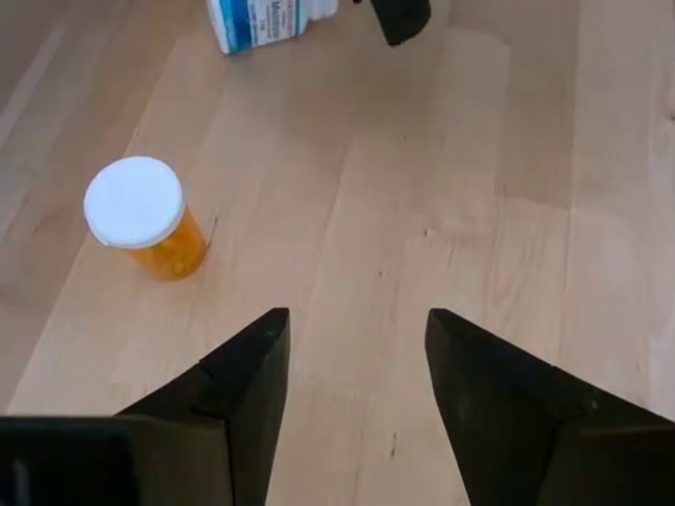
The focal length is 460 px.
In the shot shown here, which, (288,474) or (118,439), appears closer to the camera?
(118,439)

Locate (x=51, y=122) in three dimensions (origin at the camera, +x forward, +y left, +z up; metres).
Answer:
(0.300, 0.196, 0.089)

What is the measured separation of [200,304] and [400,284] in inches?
4.59

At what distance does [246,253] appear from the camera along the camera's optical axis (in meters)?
0.272

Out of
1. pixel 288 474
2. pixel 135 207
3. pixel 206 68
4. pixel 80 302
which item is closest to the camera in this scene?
pixel 135 207

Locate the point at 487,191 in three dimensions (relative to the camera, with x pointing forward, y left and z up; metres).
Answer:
(0.293, -0.094, 0.039)

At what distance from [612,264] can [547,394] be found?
0.250 metres

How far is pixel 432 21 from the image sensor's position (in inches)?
13.58

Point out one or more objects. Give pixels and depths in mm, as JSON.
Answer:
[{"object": "orange bottle", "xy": [146, 219], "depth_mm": 203}]

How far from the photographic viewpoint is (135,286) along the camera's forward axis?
26.1 cm

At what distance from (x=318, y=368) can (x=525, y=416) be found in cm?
19.3

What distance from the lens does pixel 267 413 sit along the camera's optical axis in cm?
8.6

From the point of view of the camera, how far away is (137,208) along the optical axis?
0.671 feet

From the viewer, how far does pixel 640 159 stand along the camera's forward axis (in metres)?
0.306

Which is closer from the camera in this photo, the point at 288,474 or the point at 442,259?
the point at 288,474

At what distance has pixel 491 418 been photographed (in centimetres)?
7.7

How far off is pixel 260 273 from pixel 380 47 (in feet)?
0.631

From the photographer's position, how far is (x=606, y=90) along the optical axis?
327mm
